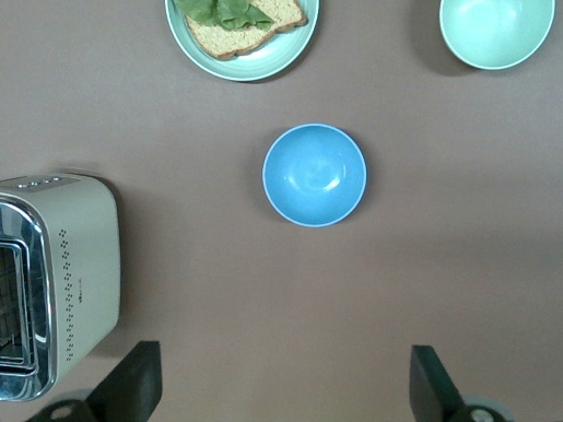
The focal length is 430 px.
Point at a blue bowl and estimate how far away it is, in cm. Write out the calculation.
Position in the image: (315, 175)
Endpoints: (262, 175), (367, 175)
Size in pixels = 367 − 262 = 105 px
Physical size ≈ 14.1 cm
Depth = focal length × physical size / size in pixels = 430 × 14.1 / 105 = 57.7 cm
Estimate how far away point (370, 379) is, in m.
0.662
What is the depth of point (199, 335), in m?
0.663
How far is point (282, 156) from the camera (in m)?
0.582
